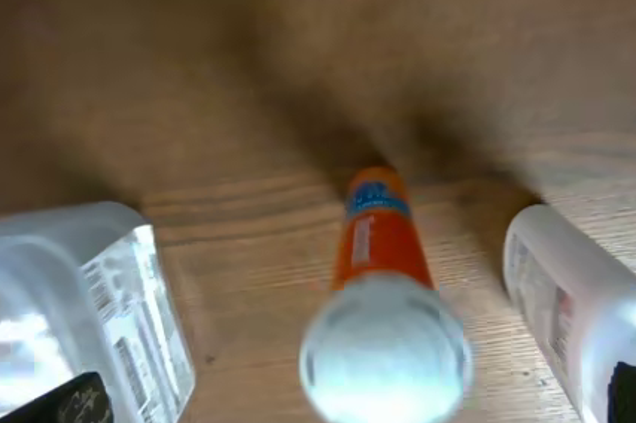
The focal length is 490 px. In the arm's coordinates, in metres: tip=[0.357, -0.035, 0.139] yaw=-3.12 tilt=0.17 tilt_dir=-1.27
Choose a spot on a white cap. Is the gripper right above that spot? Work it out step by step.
White cap: pixel (385, 359)
Going straight down, the gripper lands at: (341, 374)
Offset right in the picture ≈ 0.009 m
Offset up in the picture ≈ 0.004 m
Picture right, in the arm's axes = (cos(yaw), sin(yaw)) = (cos(-3.12), sin(-3.12)) = (-1.000, -0.022)
Picture up, in the arm's axes = (-sin(yaw), cos(yaw)) = (0.022, -1.000)
Move = offset right × picture right + offset up × picture up = 0.009 × (-1.000, -0.022) + 0.004 × (0.022, -1.000) = (-0.009, -0.004) m
Target = tip + move = (0.357, -0.035) + (-0.009, -0.004) = (0.348, -0.039) m
Distance to move = √((-0.009)² + (-0.004)²) = 0.010 m
Lined up (within 0.02 m)? 0.010 < 0.02, so yes
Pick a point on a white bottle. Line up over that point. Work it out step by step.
White bottle: pixel (600, 320)
Going straight down, the gripper lands at: (341, 374)
Offset right in the picture ≈ 0.073 m
Offset up in the picture ≈ -0.005 m (measured in the arm's xy plane; from this camera angle, the point appears above the landing spot)
Picture right, in the arm's axes = (cos(yaw), sin(yaw)) = (cos(-3.12), sin(-3.12)) = (-1.000, -0.022)
Picture up, in the arm's axes = (-sin(yaw), cos(yaw)) = (0.022, -1.000)
Move = offset right × picture right + offset up × picture up = 0.073 × (-1.000, -0.022) + (-0.005) × (0.022, -1.000) = (-0.073, 0.003) m
Target = tip + move = (0.357, -0.035) + (-0.073, 0.003) = (0.284, -0.032) m
Distance to move = √((-0.073)² + 0.003²) = 0.073 m
Lined up to begin with (within 0.02 m)? 0.073 ≥ 0.02, so no
